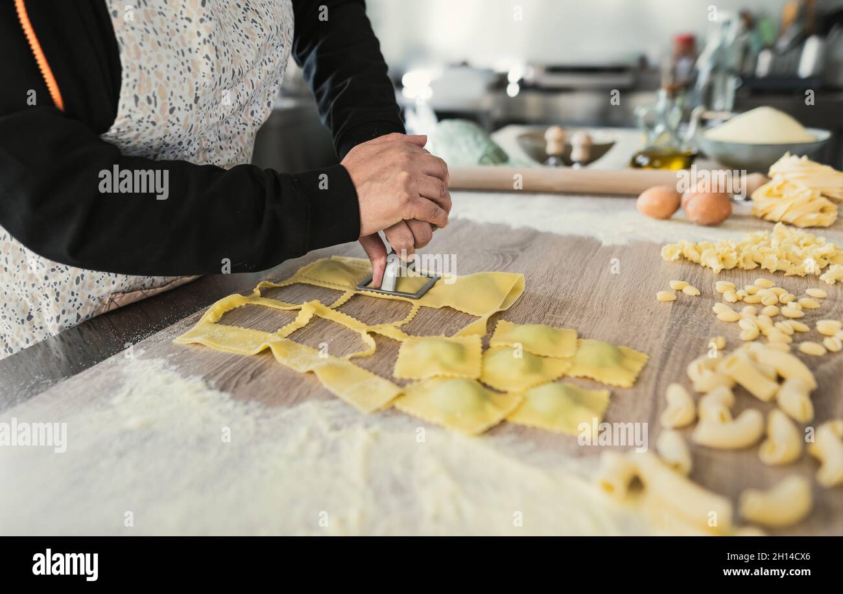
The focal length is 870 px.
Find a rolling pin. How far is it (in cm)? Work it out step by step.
Pixel: (572, 180)
Endpoints: (451, 178), (767, 180)
Apparent span = √((767 - 451)² + (180 - 178)²) = 316 px
Physical span ≈ 35.0 cm
Depth = focal length × physical span / apparent span = 870 × 35.0 / 316 = 96.4 cm
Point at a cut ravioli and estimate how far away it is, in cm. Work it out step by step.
Pixel: (457, 404)
Endpoints: (398, 397), (513, 410)
Apparent span = √((513 - 398)² + (410 - 397)²) = 116 px
Physical span ≈ 7.0 cm
Depth = focal length × physical span / apparent span = 870 × 7.0 / 116 = 52.5 cm
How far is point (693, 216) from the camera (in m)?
0.838
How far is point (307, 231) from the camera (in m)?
0.598
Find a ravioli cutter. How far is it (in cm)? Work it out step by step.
Pixel: (395, 275)
Endpoints: (360, 282), (440, 277)
Apparent span = √((440 - 360)² + (282 - 277)²) = 80 px
Physical span ≈ 6.3 cm
Depth = focal length × physical span / apparent span = 870 × 6.3 / 80 = 68.5 cm
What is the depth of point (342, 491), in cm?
47.7
